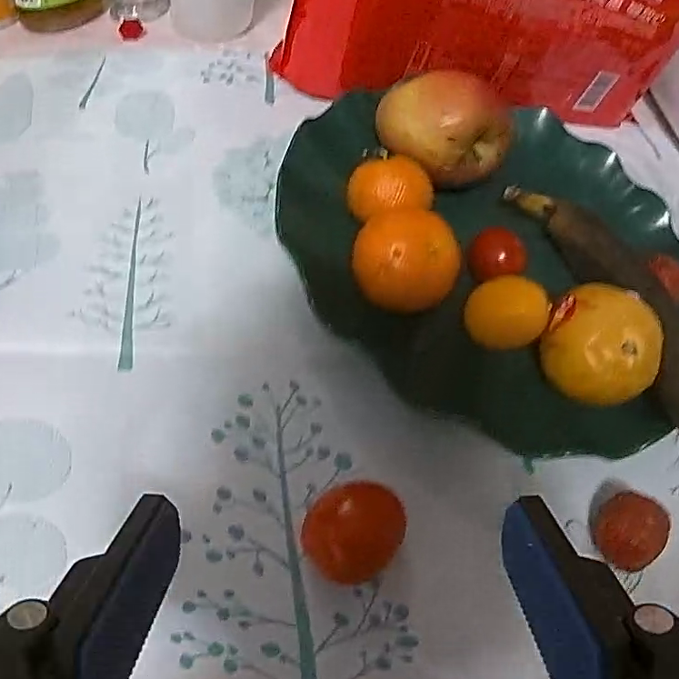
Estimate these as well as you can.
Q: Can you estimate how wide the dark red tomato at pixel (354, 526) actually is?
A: About 1.4in across.
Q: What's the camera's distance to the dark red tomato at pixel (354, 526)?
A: Maybe 6.9in.
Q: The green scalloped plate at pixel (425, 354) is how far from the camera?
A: Its depth is about 9.1in.
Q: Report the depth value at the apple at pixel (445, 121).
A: It's about 9.8in away.
